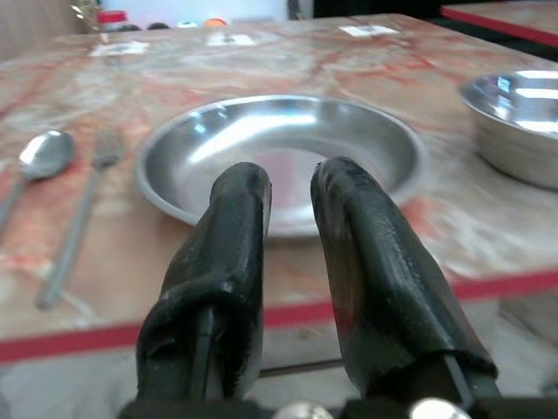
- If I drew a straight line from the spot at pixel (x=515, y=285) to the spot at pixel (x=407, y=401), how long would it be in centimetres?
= 14.9
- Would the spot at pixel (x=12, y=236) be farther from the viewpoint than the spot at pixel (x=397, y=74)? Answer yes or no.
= No.
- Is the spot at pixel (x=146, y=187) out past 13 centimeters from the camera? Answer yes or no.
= Yes.
